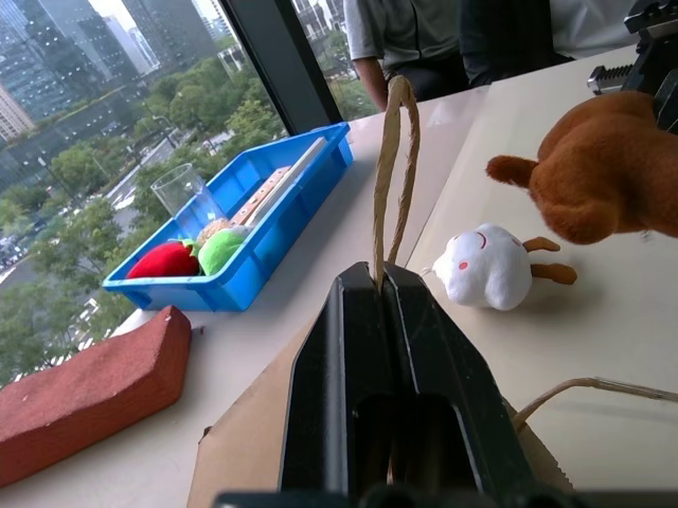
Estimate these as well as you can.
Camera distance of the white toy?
About 29.1 centimeters
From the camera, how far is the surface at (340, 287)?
About 7.8 centimeters
